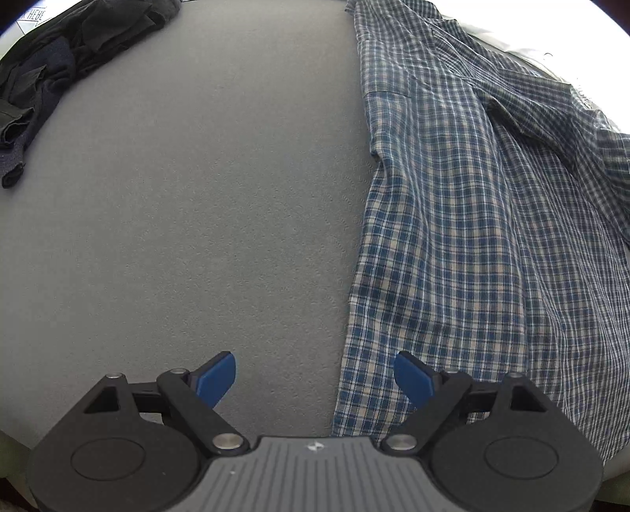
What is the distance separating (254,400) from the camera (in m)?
0.166

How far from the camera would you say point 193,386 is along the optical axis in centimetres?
9.6

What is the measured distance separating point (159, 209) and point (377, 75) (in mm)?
224

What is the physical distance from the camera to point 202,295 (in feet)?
0.592

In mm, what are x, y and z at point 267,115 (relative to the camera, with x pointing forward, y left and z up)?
(225, 41, 150)

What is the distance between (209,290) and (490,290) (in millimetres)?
187

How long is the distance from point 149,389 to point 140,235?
0.146m

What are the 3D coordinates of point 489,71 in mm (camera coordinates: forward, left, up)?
(275, -249, 306)

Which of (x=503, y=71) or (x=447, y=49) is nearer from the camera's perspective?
(x=447, y=49)

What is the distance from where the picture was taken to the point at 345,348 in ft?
0.573

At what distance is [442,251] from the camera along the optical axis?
193 mm

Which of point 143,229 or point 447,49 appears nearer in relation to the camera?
point 143,229

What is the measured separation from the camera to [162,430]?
6.0 centimetres

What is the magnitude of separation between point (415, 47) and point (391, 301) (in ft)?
0.966

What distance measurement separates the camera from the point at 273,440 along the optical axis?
0.200 feet

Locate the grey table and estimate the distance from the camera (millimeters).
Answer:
(197, 197), 199 millimeters

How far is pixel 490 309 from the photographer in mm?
174

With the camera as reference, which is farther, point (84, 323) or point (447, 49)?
point (447, 49)
